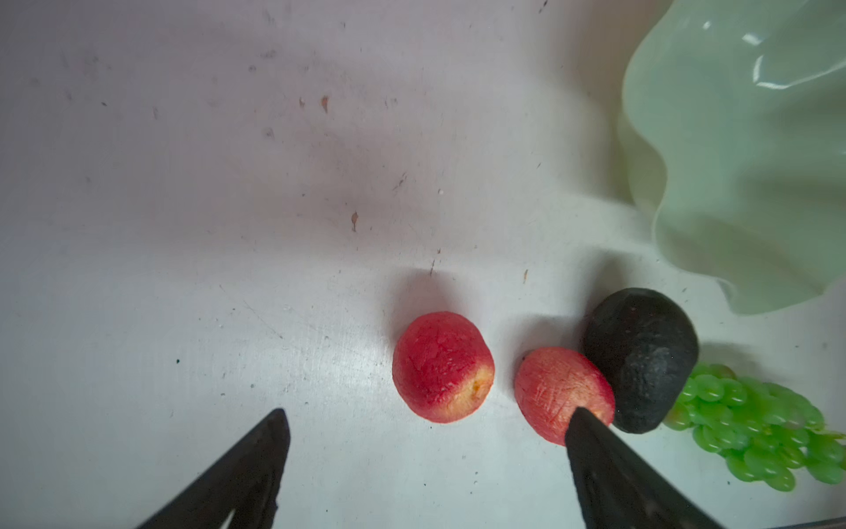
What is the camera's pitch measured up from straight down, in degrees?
15

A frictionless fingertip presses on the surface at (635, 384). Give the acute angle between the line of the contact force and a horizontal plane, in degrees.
43

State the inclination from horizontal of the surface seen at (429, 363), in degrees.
38

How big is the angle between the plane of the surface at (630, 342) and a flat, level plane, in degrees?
49

